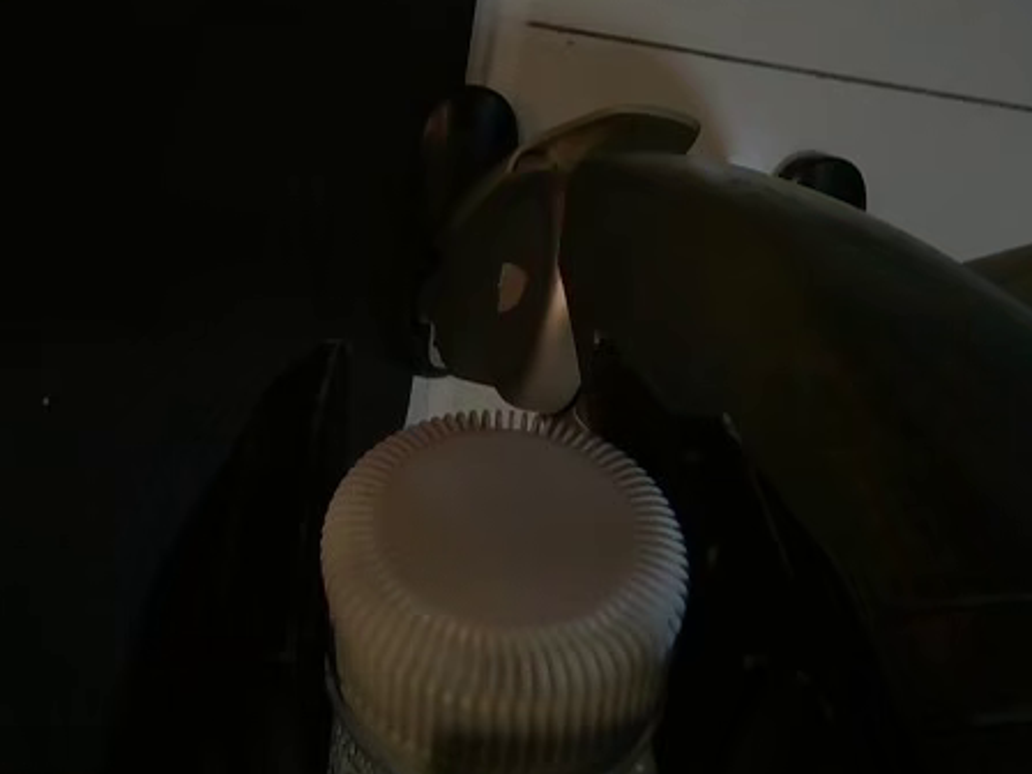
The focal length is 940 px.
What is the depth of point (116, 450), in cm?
64.6
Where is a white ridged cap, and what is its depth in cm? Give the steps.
Pixel: (505, 558)
Opposite edges: (330, 605), (683, 605)
Apparent size = 683 - 330 = 353 px
Real size ≈ 2.6 cm
Distance from the camera = focal length · real size / apparent size = 940 · 2.6 / 353 = 6.9 cm
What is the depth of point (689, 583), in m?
0.08
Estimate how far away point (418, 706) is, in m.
0.07
